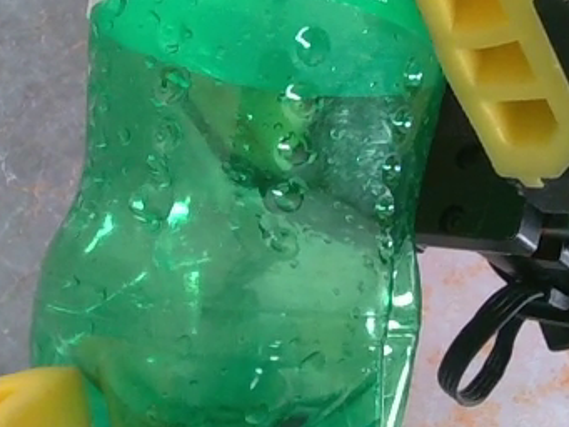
Given the spot at pixel x=312, y=342 and the spot at pixel x=498, y=281, return the one closer to the camera. Reply in plain English.
The nearer to the camera, of the spot at pixel x=312, y=342 and the spot at pixel x=498, y=281, is the spot at pixel x=312, y=342.

Given the green plastic bottle at x=252, y=247 and the spot at pixel x=45, y=117, return the one closer to the camera. Reply in plain English.
The nearer to the camera, of the green plastic bottle at x=252, y=247 and the spot at pixel x=45, y=117, is the green plastic bottle at x=252, y=247.

Given the spot at pixel x=498, y=284 and the spot at pixel x=191, y=110, return the one closer to the camera. Reply in plain English.
The nearer to the camera, of the spot at pixel x=498, y=284 and the spot at pixel x=191, y=110, is the spot at pixel x=191, y=110.

Given the spot at pixel x=99, y=207 and the spot at pixel x=20, y=357, return the one closer to the camera. Reply in plain English.
The nearer to the camera, of the spot at pixel x=99, y=207 and the spot at pixel x=20, y=357, is the spot at pixel x=99, y=207.

